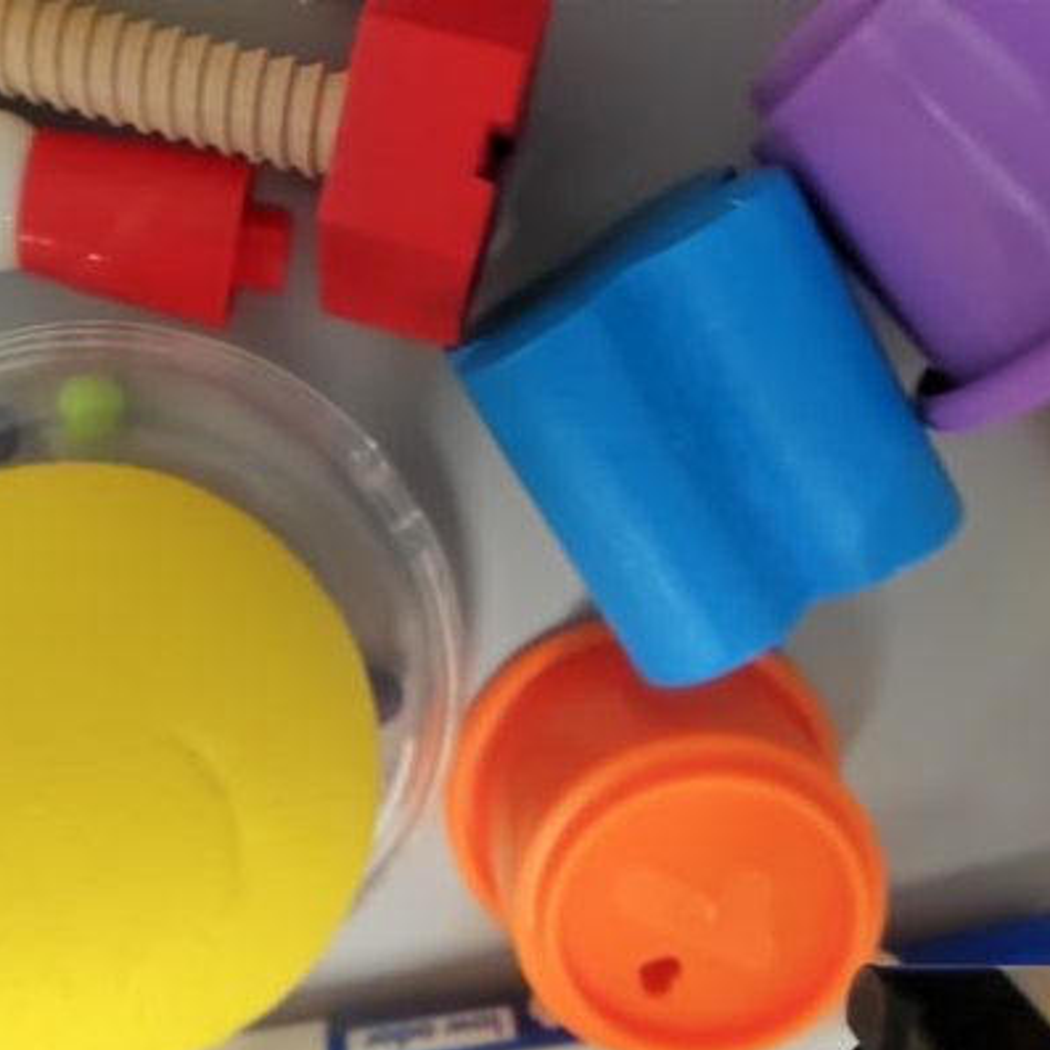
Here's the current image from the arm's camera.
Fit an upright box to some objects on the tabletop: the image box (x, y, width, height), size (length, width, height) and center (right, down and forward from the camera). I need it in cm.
- blue plastic block: [452, 169, 511, 516]; [4.2, 3.5, 3.4]; [1.6, -1.1, 15.4] cm

